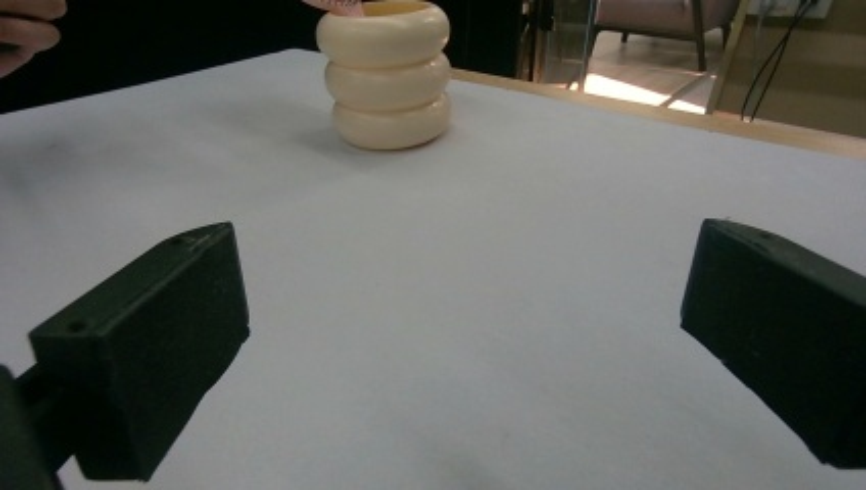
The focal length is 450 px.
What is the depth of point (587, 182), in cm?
30.5
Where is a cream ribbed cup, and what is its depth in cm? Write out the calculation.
Position in the image: (385, 74)
Edges: (325, 75), (450, 75)
Apparent size = 450 − 325 = 125 px
Actual size ≈ 9.8 cm
Distance = focal length × actual size / apparent size = 450 × 9.8 / 125 = 35.3 cm
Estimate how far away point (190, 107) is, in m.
0.487
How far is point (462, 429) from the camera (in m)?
0.161
